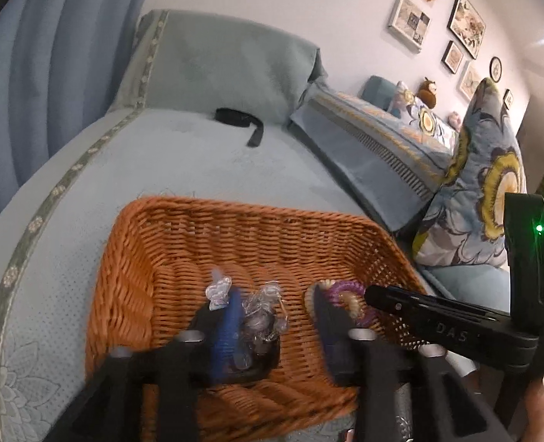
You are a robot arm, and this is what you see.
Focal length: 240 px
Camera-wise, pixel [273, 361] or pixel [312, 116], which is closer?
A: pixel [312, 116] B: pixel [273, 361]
B
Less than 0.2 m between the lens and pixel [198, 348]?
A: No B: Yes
B
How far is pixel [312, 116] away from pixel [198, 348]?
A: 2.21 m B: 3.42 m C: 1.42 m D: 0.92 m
D
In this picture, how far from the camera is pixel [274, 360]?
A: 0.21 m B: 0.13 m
B
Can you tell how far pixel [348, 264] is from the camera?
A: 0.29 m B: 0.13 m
A
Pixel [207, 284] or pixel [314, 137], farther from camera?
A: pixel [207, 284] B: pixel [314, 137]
B
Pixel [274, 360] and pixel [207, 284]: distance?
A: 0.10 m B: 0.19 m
A
